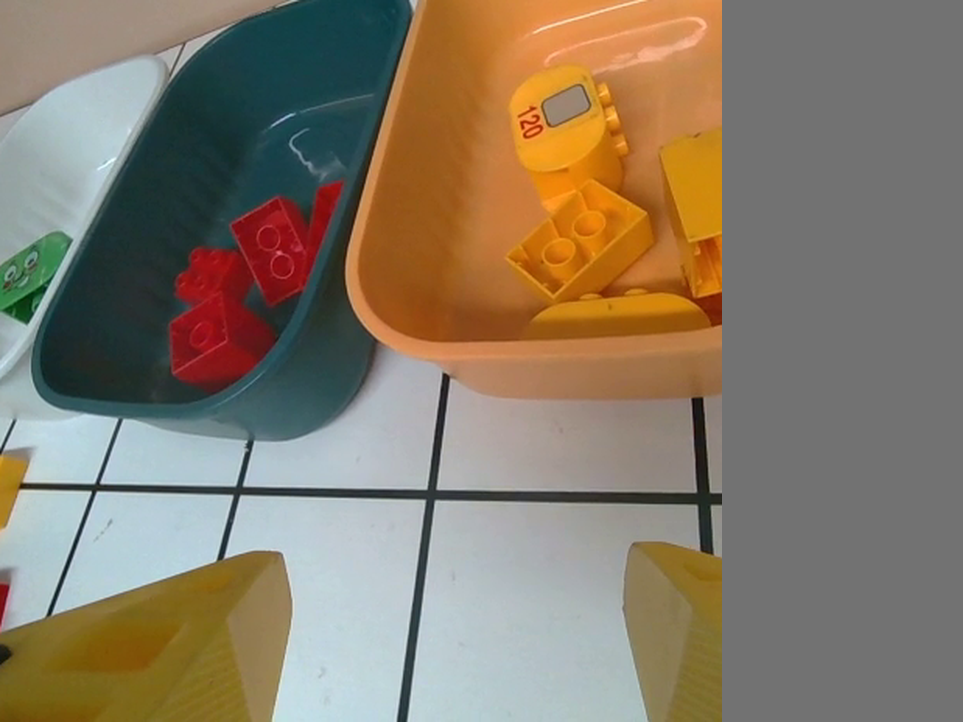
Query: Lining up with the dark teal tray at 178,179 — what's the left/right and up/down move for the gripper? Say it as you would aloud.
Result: Left six inches; up zero inches.
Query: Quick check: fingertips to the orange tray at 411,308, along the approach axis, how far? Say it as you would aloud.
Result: Six inches.
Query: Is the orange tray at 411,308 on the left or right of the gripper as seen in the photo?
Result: Left.
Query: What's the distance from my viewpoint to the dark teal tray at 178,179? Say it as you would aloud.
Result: Fourteen inches.
